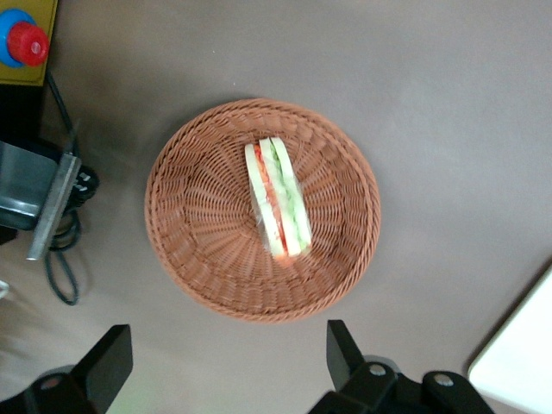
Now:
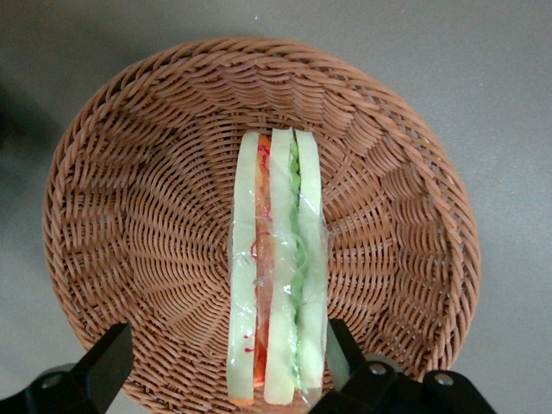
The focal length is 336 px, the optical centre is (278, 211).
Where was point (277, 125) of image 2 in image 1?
[260, 137]
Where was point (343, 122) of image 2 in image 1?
[293, 128]
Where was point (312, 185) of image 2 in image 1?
[286, 163]
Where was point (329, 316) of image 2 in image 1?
[315, 234]
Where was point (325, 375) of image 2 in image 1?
[321, 268]
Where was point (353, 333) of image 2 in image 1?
[330, 241]
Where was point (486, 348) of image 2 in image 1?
[405, 229]
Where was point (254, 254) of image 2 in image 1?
[268, 200]
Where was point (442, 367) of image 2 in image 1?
[374, 237]
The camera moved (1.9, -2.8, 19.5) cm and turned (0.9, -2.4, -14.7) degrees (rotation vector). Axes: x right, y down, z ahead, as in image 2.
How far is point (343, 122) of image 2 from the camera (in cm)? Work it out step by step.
Same point in image 1: (293, 128)
Lens distortion: small
Without the rotation = (293, 128) rotated by (-0.9, 2.4, 14.7) degrees = (327, 142)
Disparity in y = 142 - 122 = 20 px
Pixels from centre = 142 - 211 = -69 px
Depth = (focal length · move down - pixels from centre · move ahead) / disparity = (336 · (-2.8) - (-69) · 19.5) / 20 = (-940.8 - (-1345.5)) / 20 = 404.7 / 20 = 20.2 cm
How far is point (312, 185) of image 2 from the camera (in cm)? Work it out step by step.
Same point in image 1: (286, 163)
Lens distortion: small
Without the rotation = (286, 163) rotated by (-0.9, 2.4, 14.7) degrees = (311, 174)
Disparity in y = 174 - 185 = -11 px
Pixels from centre = 174 - 211 = -37 px
Depth = (focal length · move down - pixels from centre · move ahead) / disparity = (336 · (-2.8) - (-37) · 19.5) / (-11) = (-940.8 - (-721.5)) / (-11) = -219.3 / (-11) = 19.9 cm
